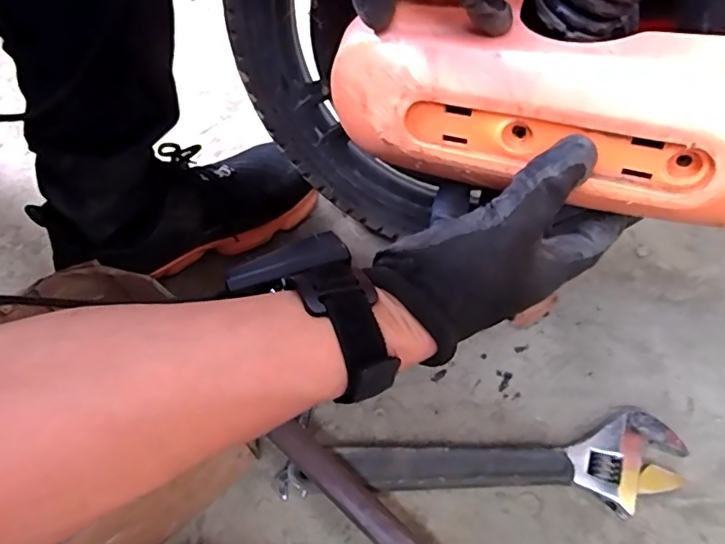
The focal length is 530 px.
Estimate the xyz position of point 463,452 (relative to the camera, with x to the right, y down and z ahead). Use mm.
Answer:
(77, 136, 404)

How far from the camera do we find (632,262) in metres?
0.516

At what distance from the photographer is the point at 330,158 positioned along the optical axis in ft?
1.621

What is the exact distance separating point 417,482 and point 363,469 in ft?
0.135

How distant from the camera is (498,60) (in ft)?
0.877

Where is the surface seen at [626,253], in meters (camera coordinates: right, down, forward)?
(0.259, -0.018, 0.523)

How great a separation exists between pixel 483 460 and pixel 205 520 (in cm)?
21.3

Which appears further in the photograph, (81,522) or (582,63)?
(582,63)

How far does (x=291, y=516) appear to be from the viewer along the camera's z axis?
1.313 feet

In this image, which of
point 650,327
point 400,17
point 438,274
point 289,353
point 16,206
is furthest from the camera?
point 16,206

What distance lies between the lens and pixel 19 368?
0.586ft

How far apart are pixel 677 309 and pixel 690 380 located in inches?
2.74

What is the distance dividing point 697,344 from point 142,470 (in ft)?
1.505

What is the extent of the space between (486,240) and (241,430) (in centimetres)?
13.7

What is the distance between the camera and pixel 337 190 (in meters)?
0.506

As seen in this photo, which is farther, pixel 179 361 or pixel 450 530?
pixel 450 530

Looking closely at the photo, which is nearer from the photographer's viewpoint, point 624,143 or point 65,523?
point 65,523

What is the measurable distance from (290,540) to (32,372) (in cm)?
27.4

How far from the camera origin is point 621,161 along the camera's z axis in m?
0.268

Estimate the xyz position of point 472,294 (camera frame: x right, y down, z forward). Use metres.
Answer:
(0.051, 0.011, 0.249)

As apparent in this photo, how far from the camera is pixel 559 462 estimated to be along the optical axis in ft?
1.304

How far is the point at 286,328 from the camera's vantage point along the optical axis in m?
0.228

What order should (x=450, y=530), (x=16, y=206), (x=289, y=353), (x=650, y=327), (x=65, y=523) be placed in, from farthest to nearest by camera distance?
(x=16, y=206)
(x=650, y=327)
(x=450, y=530)
(x=289, y=353)
(x=65, y=523)
